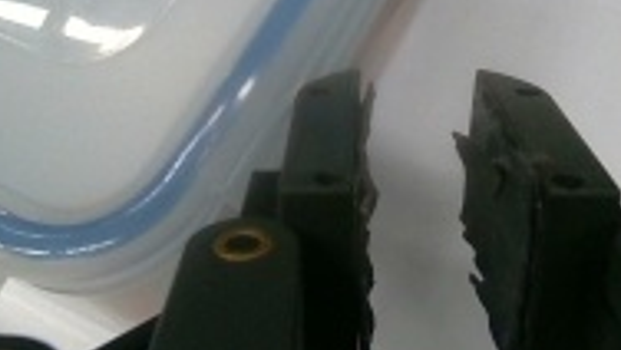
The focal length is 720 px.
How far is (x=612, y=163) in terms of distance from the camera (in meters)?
0.171

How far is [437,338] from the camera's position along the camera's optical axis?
15.6cm

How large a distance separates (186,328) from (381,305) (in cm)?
10.2

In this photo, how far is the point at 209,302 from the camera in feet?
0.217

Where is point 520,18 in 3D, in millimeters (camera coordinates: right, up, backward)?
(58, 43, -193)

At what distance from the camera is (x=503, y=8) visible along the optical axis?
0.195m

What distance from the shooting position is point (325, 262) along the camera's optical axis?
0.258 feet

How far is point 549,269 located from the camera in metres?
0.077

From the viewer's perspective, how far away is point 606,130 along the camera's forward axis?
0.175 meters

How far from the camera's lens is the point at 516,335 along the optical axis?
0.270 ft

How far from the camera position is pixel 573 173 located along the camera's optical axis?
78mm

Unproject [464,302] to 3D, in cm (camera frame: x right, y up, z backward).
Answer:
(3.4, -2.7, -15.9)

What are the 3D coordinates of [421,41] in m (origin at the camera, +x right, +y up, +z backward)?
(0.030, 0.036, -0.191)
